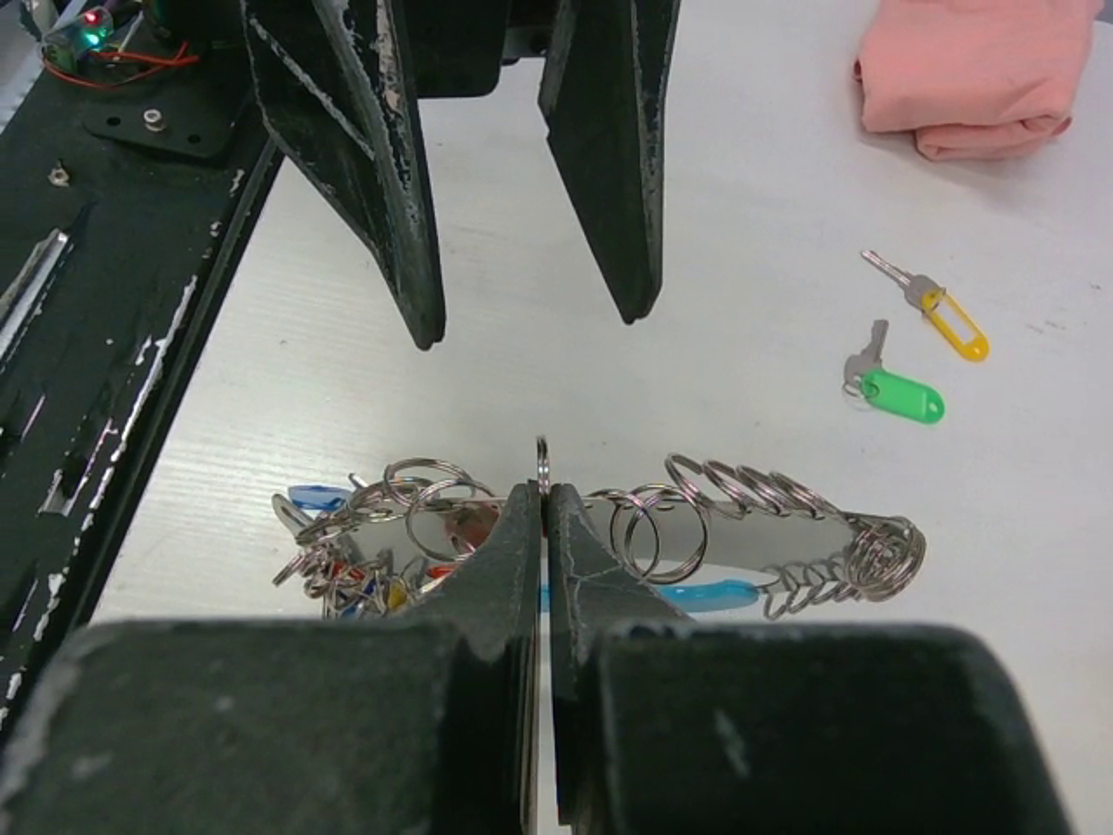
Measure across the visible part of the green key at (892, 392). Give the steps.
Actual span ~ 4.9 cm
Opposite edges: (860, 381), (943, 411)
Span in pixels = sqrt((943 - 860)**2 + (411 - 381)**2) = 88 px
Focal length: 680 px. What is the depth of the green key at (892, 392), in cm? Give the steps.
Distance = focal length * actual span / span in pixels = 680 * 4.9 / 88 = 37.9 cm
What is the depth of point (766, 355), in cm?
35.8
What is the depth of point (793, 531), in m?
0.163
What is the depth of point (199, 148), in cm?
34.2
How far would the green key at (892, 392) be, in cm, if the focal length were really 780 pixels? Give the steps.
Distance = focal length * actual span / span in pixels = 780 * 4.9 / 88 = 43.4 cm
